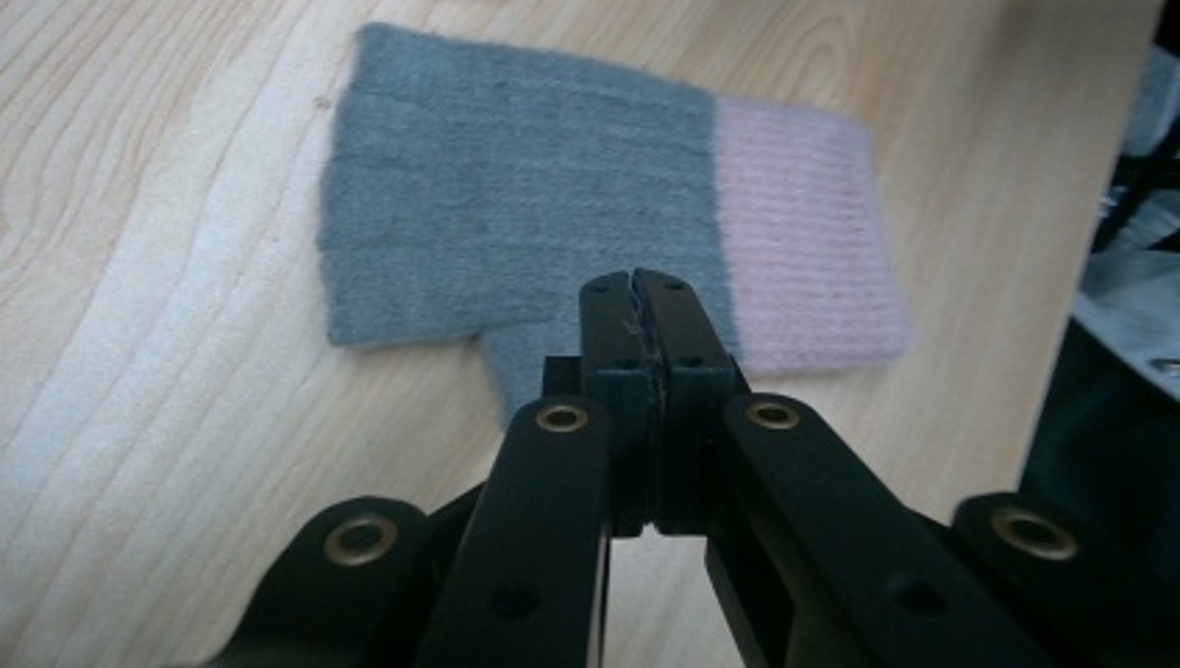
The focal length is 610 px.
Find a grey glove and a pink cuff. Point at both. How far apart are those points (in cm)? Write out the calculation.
Grey glove: at (557, 210), depth ≈ 16.1 cm
Pink cuff: at (800, 232), depth ≈ 17.3 cm
Difference in the image plane ≈ 6.9 cm
Depth difference = 17.3 − 16.1 = 1.2 cm
Distance = √(difference in the image plane² + depth difference²) = √(6.9² + 1.2²) = 7.0 cm
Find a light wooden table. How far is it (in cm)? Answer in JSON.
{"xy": [154, 321], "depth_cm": 14.4}
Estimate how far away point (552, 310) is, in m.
0.16
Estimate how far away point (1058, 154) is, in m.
0.22
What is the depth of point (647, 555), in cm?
15.8
